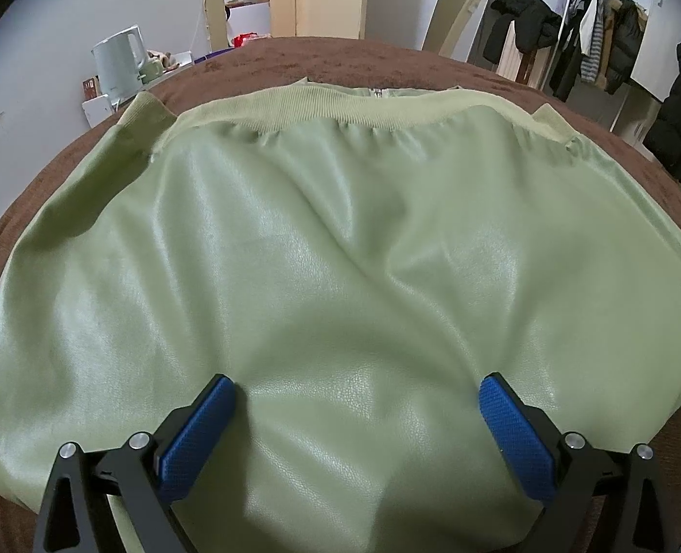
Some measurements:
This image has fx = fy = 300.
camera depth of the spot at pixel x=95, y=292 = 12cm
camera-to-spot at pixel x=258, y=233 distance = 13cm
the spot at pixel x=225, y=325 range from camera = 11cm
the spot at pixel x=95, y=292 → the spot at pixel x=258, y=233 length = 10cm
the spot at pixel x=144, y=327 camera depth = 11cm
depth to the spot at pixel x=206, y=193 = 15cm
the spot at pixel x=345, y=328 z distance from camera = 11cm
